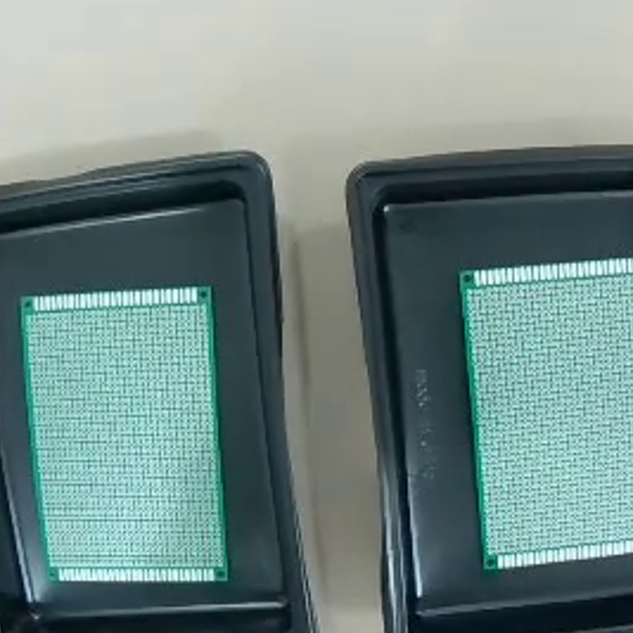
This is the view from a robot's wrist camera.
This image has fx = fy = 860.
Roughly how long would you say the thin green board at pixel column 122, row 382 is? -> Approximately 0.119 m.
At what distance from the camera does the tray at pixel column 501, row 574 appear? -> 0.341 m.
